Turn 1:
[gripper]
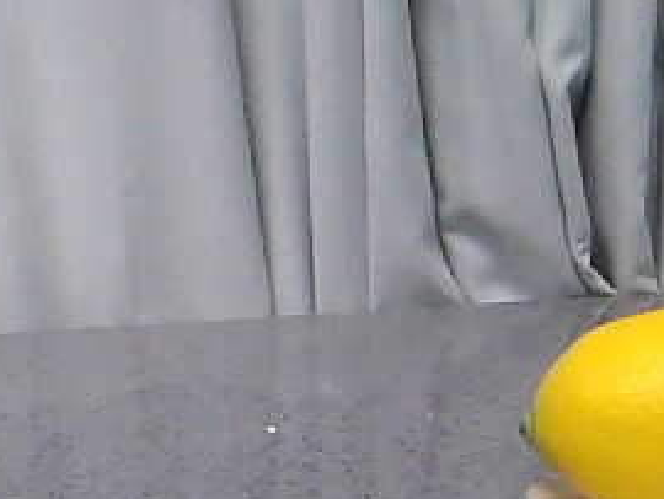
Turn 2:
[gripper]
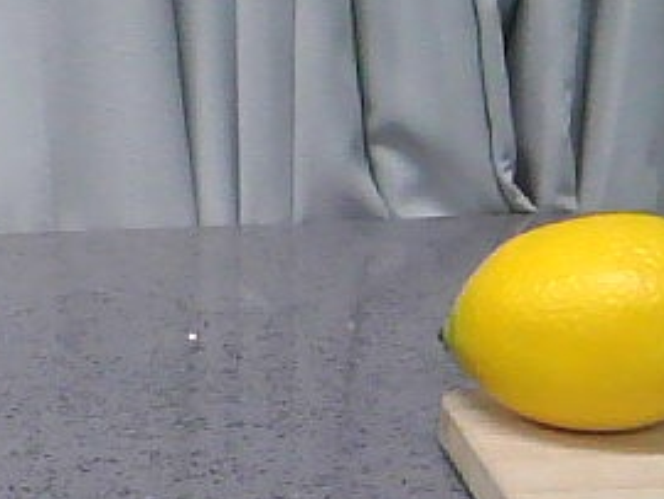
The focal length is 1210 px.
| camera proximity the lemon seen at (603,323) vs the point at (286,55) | The lemon seen at (603,323) |
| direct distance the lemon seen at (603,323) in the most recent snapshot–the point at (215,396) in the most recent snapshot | 16.2 cm |
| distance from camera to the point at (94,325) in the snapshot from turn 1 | 72.1 cm |
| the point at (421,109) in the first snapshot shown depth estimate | 72.3 cm |
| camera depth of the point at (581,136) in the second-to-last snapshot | 72.9 cm |
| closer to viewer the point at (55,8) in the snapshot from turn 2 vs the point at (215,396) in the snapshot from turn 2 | The point at (215,396) in the snapshot from turn 2 |
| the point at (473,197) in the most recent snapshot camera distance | 74.7 cm |
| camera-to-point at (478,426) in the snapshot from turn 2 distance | 38.7 cm |
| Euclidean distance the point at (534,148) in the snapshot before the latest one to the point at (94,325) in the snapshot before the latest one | 27.8 cm |
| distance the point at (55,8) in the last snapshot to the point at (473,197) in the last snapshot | 27.0 cm |
